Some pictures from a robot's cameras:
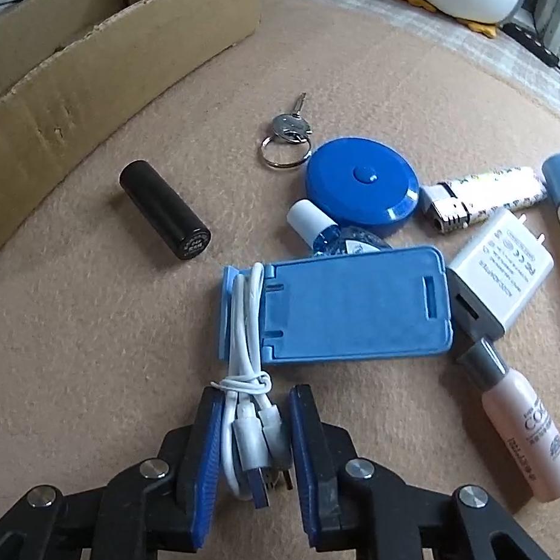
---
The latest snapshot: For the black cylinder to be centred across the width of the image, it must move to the right.
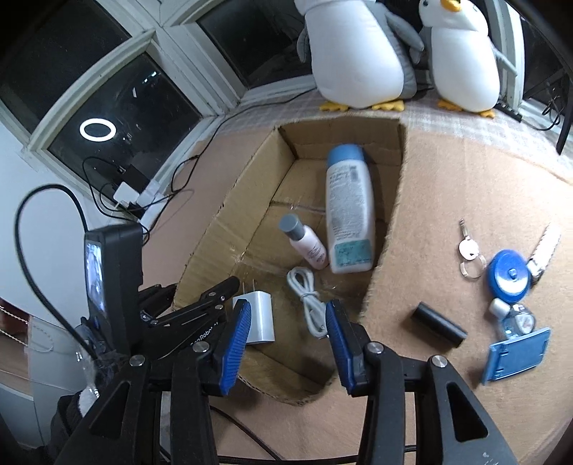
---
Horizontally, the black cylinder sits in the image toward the right.
